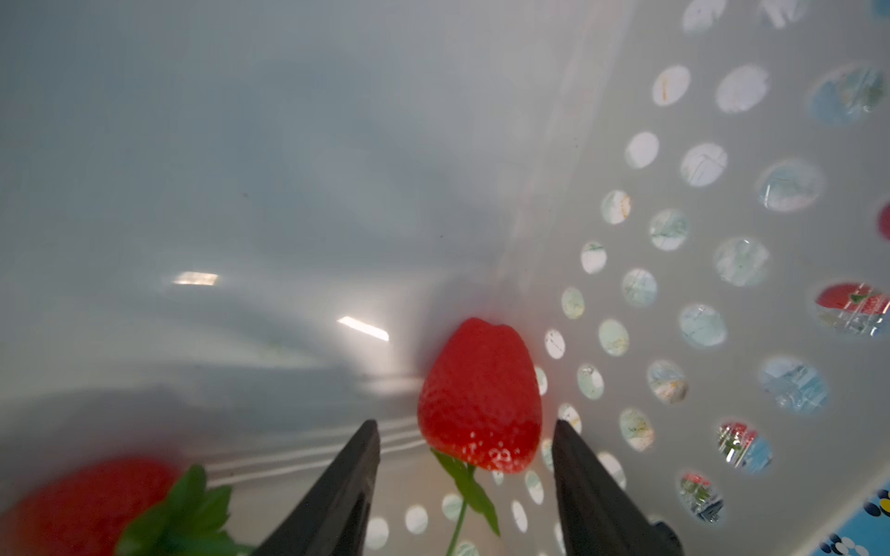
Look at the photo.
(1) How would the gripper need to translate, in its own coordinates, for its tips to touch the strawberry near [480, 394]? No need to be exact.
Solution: 6 millimetres to the right, 11 millimetres up, 6 millimetres forward.
